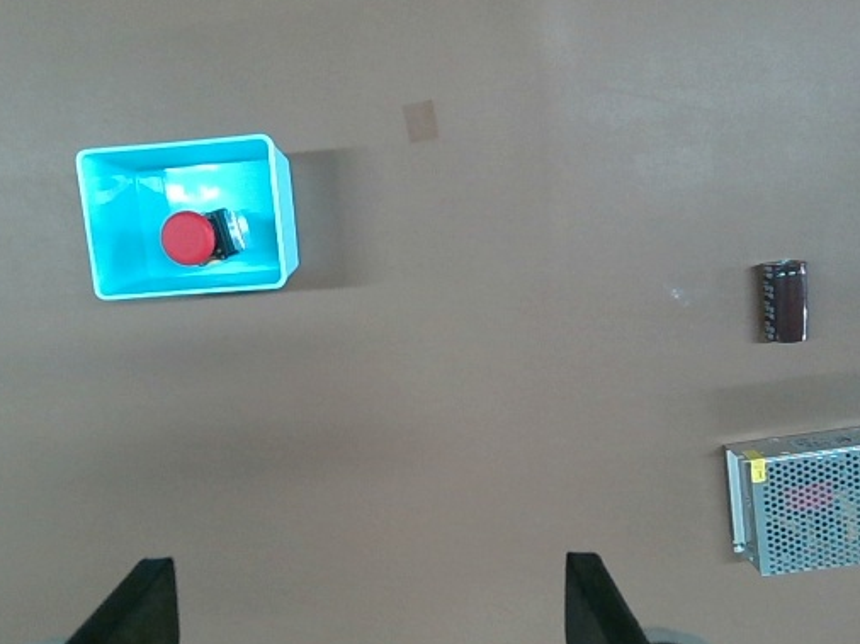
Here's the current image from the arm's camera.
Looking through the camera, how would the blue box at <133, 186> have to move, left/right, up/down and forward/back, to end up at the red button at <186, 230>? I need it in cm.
6.9 cm right, 4.6 cm down, 7.2 cm back
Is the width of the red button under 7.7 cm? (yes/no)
yes
